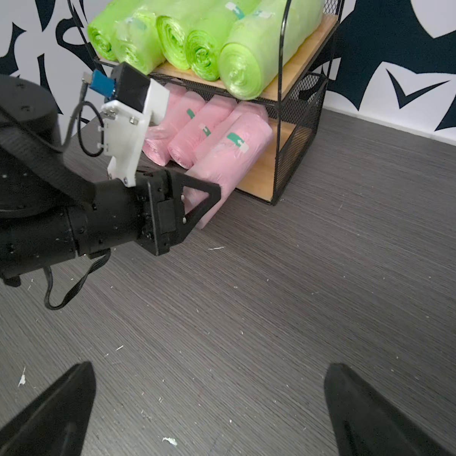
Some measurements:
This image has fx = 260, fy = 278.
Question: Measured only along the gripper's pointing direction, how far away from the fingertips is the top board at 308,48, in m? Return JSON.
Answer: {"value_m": 0.270}

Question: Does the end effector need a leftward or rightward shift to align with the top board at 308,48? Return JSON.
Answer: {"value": "right"}

